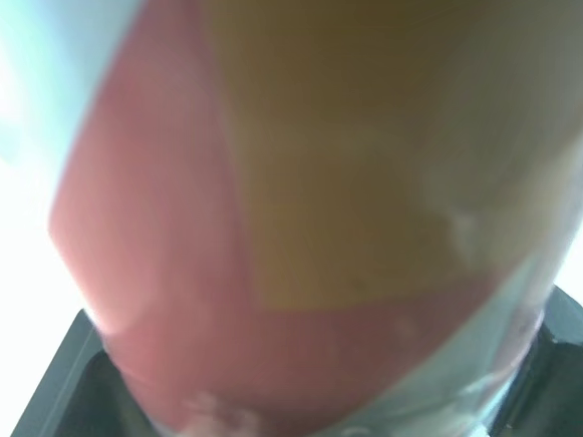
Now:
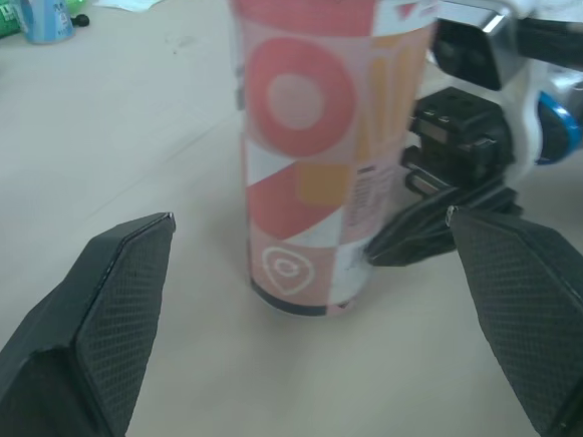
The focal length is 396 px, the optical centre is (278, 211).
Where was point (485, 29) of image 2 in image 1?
out of view
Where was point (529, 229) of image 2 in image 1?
on the gripper
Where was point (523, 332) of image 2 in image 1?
on the gripper
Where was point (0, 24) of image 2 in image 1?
out of view
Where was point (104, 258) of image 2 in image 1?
on the gripper
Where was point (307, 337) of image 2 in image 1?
out of view
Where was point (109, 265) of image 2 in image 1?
on the gripper
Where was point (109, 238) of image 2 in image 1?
on the gripper
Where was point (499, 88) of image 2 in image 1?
out of view
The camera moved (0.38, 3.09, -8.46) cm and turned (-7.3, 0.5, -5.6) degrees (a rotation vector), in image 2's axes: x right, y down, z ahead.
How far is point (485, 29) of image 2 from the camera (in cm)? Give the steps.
In image 1: out of view, so can't triangulate
Depth by eye ~ 16.1 cm
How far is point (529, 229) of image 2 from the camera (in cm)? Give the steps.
In image 1: it moves with the camera, so can't triangulate
Depth by eye ~ 7.5 cm
